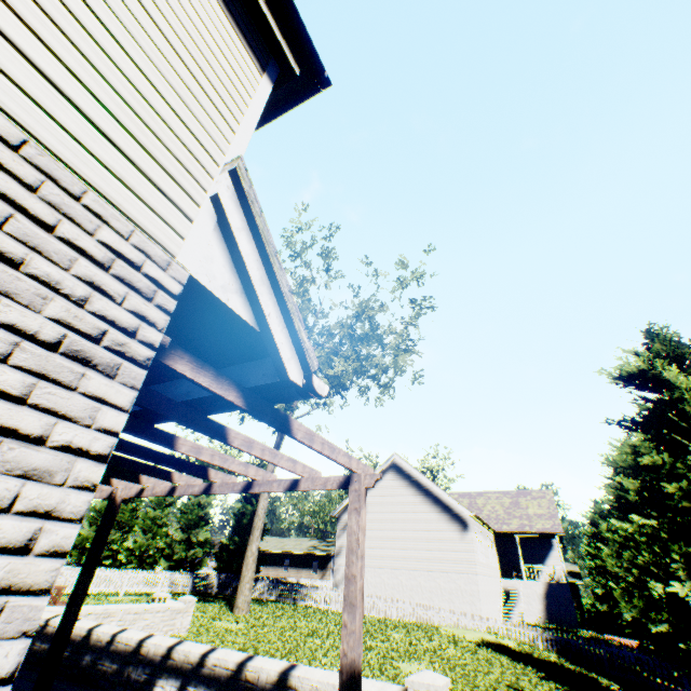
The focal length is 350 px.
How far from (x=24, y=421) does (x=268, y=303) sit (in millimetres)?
1604

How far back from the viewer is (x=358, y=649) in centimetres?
336

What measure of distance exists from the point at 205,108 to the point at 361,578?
458cm

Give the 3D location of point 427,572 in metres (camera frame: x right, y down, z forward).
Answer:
(5.38, 15.01, 22.81)

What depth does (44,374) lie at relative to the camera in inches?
54.4

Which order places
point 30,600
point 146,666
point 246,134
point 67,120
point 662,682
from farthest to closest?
point 662,682 > point 146,666 > point 246,134 > point 67,120 > point 30,600

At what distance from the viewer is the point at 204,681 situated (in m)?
5.44

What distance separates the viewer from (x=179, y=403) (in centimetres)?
314

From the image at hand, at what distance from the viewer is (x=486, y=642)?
16547 mm

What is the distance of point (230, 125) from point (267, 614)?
73.7 ft

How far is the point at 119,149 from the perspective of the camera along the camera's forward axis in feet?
6.22

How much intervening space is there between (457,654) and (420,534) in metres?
10.9

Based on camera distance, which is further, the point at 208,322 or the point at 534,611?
the point at 534,611

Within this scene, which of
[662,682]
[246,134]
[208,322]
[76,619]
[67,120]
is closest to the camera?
[67,120]

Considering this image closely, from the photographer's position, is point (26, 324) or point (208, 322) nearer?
point (26, 324)

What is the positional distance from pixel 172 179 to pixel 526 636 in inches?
950

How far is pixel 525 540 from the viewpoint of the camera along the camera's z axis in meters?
31.3

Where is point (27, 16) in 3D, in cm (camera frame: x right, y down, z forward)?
(-148, -153, 161)

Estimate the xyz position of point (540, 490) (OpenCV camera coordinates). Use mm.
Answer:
(19548, 14566, 34656)

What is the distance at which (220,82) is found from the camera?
9.45ft

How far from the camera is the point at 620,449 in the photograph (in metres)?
16.2

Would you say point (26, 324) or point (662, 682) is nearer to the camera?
point (26, 324)

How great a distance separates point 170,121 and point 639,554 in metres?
26.0
